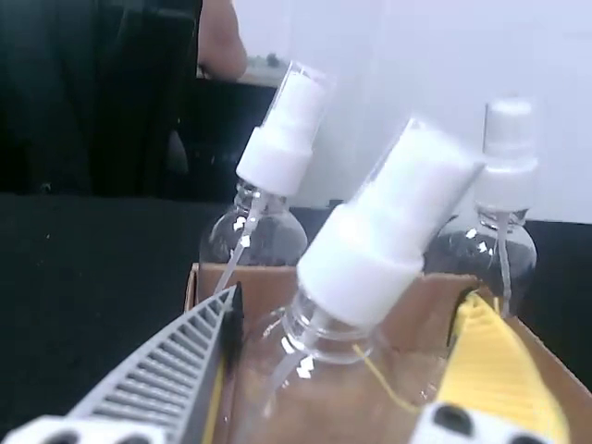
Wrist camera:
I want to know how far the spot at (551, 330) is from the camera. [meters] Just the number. 0.297
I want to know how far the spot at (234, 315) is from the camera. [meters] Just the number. 0.109
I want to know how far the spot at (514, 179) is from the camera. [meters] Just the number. 0.152
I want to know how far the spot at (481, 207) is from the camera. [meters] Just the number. 0.165
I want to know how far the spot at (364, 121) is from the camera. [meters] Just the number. 1.319
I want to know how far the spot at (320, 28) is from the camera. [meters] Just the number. 1.382
